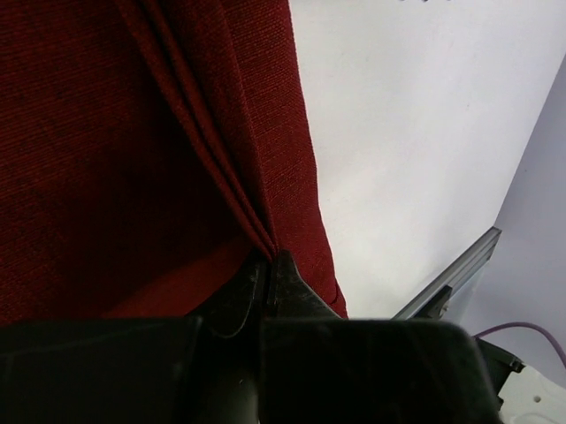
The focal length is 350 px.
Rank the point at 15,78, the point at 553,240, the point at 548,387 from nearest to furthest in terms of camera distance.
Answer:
1. the point at 15,78
2. the point at 548,387
3. the point at 553,240

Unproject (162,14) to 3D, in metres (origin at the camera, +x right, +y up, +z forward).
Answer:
(-0.034, 0.055, 0.093)

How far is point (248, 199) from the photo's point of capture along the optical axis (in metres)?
0.127

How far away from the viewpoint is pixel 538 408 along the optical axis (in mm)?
333

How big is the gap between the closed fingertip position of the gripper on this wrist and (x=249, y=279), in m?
0.044

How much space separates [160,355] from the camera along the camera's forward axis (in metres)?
0.032

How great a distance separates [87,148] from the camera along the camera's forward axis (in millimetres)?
96

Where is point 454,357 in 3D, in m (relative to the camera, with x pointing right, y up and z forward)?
(0.016, -0.013, 0.032)

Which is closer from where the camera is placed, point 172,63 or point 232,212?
point 172,63

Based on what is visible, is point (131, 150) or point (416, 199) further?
point (416, 199)

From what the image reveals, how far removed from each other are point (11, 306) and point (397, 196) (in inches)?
9.56

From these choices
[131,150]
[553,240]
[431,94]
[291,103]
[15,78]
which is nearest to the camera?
[15,78]

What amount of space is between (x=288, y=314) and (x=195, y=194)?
0.063 m

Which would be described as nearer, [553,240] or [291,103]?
[291,103]

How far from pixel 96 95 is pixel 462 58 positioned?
25.1cm

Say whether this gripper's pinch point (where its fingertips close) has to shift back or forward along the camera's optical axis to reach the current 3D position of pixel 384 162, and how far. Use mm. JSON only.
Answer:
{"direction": "forward", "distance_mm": 84}

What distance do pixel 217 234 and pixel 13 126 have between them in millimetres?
71

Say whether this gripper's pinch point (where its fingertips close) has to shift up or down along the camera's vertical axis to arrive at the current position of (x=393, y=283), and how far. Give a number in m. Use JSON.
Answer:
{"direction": "down", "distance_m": 0.053}

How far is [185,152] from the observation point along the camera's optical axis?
0.115 m

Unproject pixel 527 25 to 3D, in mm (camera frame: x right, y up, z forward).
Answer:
(220, 174, 311)

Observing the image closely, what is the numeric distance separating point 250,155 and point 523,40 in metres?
0.340

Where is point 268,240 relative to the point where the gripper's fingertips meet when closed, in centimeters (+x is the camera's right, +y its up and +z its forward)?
(-0.1, 0.7, -1.6)

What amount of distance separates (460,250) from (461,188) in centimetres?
16.0

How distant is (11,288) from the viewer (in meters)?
0.098

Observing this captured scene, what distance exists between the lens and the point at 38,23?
81 mm

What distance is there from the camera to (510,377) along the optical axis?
36.6 centimetres

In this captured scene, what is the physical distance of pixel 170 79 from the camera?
10.3 centimetres
